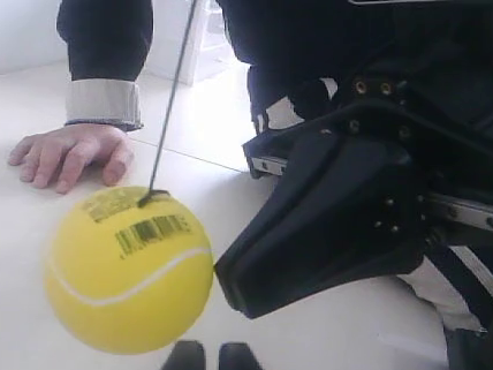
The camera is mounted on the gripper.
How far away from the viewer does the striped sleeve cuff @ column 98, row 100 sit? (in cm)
Approx. 67.1 centimetres
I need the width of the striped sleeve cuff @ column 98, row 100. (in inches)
Approx. 2.0 inches
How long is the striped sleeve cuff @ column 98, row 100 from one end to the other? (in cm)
Approx. 8.5 centimetres
